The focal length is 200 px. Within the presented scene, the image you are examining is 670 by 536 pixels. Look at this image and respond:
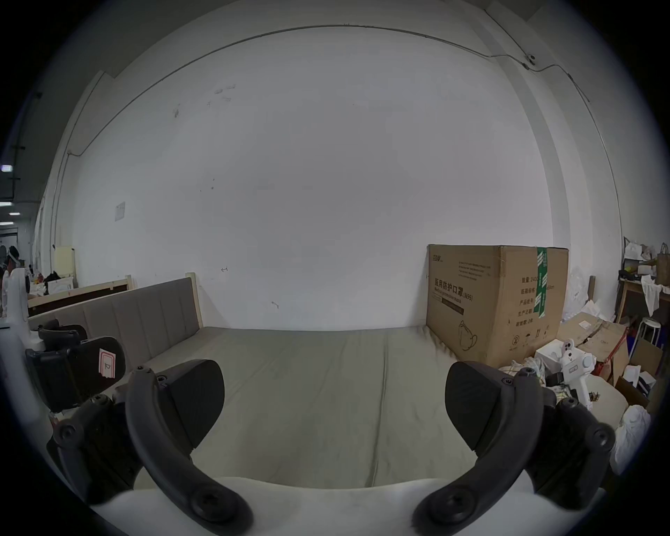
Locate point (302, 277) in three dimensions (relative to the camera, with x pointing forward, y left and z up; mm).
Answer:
(1123, 190, -53)

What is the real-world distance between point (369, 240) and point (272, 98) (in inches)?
47.83

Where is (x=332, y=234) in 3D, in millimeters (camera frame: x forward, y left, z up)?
(1091, 13, 187)

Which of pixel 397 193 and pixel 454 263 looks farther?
pixel 397 193

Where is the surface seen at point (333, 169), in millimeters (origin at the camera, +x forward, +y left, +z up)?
(1051, 10, 572)

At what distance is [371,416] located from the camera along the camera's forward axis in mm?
466

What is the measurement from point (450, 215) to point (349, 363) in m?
1.00

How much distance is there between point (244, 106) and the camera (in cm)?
101.4

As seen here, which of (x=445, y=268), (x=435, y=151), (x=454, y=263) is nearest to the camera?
(x=454, y=263)

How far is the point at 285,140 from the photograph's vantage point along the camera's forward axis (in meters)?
1.04

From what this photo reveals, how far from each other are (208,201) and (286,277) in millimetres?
740

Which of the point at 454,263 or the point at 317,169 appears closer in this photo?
the point at 454,263

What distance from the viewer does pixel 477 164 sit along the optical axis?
991 mm

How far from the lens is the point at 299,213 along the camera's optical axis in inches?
42.71

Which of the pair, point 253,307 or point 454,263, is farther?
point 253,307

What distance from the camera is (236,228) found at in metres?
1.10

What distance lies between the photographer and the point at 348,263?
3.626 ft

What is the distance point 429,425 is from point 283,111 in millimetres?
1707

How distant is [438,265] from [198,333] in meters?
1.50

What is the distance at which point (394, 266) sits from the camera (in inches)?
43.29

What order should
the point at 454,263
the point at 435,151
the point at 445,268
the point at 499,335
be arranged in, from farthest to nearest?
1. the point at 435,151
2. the point at 445,268
3. the point at 454,263
4. the point at 499,335

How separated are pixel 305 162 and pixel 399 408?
124.9cm

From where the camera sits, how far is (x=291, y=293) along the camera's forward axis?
1134 mm
